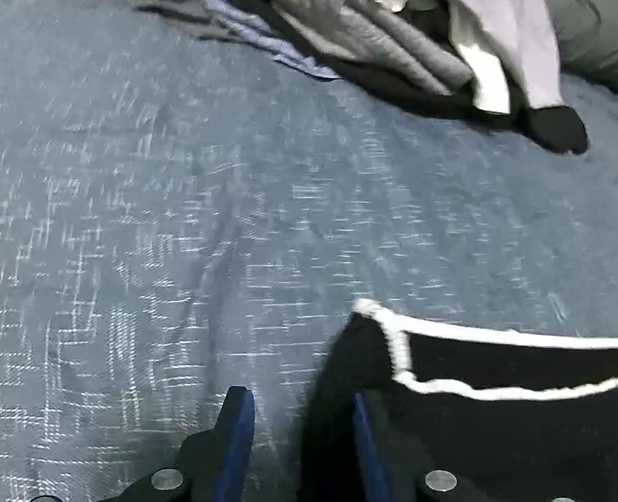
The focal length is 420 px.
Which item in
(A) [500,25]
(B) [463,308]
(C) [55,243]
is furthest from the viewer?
(A) [500,25]

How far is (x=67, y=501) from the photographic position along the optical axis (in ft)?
0.374

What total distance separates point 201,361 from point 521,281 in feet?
0.730

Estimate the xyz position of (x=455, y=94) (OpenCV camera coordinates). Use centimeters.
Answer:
(14.5, -15.7, 38.0)

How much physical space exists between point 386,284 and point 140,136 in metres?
0.173

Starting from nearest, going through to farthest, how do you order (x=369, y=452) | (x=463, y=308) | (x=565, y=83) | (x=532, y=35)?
1. (x=369, y=452)
2. (x=463, y=308)
3. (x=532, y=35)
4. (x=565, y=83)

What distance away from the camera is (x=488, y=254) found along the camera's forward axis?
0.275 m

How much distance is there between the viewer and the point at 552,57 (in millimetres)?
500

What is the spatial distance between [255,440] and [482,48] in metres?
0.398

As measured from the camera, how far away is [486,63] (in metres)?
0.363

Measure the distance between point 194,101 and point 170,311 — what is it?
16.9cm

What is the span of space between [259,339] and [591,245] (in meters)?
0.342

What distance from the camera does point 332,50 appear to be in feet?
1.189

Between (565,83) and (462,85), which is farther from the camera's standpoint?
(565,83)

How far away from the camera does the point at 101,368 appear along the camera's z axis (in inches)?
5.95

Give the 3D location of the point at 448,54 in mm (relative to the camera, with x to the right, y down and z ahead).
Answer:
(134, -192, 359)

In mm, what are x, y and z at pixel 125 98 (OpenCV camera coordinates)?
(-127, -109, 261)

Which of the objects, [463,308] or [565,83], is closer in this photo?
[463,308]

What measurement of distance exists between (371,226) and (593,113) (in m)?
0.693

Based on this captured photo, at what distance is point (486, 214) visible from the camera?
1.008ft

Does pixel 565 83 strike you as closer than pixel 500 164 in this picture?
No

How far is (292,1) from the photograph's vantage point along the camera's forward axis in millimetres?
348

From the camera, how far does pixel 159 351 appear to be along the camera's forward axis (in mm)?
164
